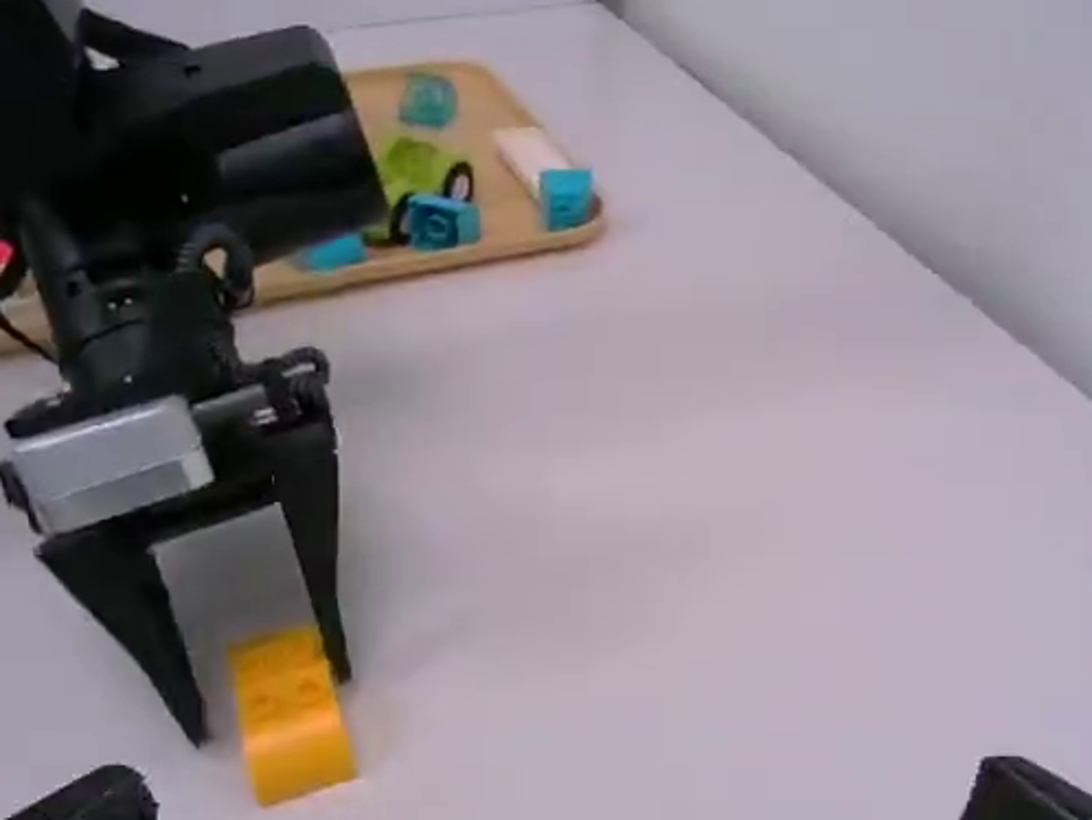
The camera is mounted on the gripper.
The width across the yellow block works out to 3.1 centimetres.
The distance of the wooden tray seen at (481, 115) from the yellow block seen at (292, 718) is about 49.9 centimetres.
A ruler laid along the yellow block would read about 5.4 centimetres.
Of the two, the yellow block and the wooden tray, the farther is the wooden tray.
